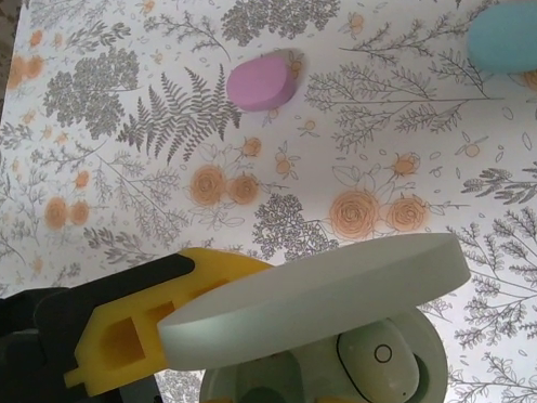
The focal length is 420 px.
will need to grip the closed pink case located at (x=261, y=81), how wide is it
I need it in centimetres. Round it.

6

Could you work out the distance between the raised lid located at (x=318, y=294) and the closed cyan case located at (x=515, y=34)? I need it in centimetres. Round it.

31

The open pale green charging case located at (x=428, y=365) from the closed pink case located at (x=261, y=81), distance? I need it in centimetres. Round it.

32

